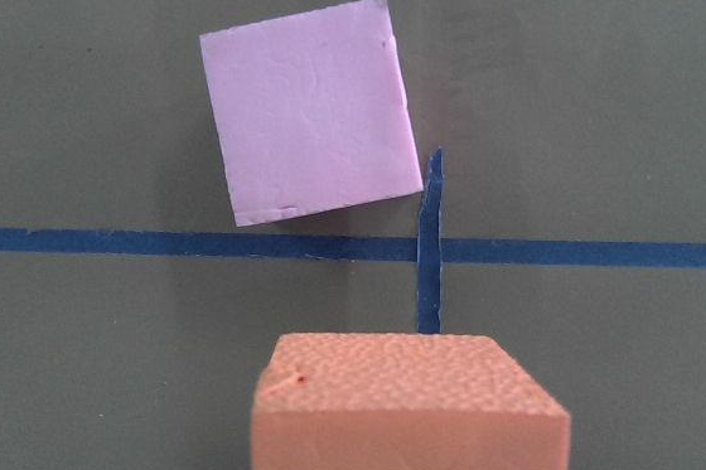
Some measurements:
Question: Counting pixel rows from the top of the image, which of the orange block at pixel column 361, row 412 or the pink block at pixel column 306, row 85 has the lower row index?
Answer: the pink block

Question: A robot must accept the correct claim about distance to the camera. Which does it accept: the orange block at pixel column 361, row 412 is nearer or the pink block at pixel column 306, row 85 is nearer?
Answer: the orange block is nearer

